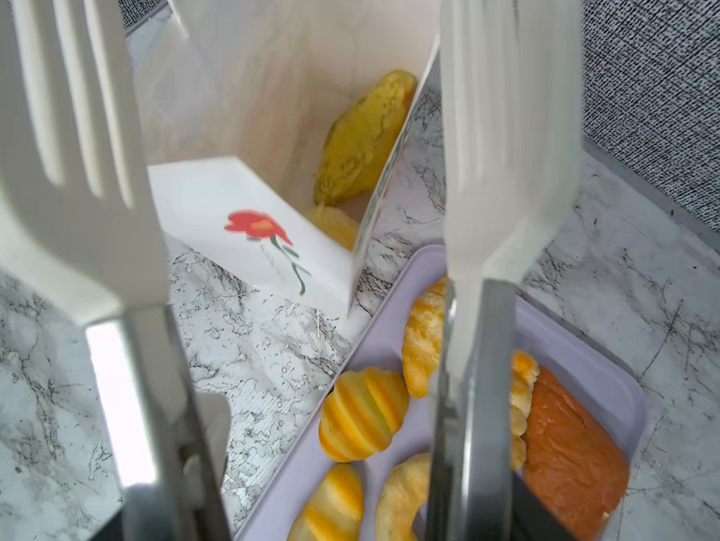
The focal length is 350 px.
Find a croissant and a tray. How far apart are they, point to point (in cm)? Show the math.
Croissant: at (366, 405), depth ≈ 30.2 cm
Tray: at (599, 383), depth ≈ 34.9 cm
Offset across the image ≈ 24.1 cm
Depth offset = 34.9 - 30.2 = 4.7 cm
Total distance = sqrt(offset across the image^2 + depth offset^2) = sqrt(24.1^2 + 4.7^2) = 24.6 cm
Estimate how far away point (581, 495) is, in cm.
29.0
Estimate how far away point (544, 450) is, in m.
0.302
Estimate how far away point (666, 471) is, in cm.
33.3
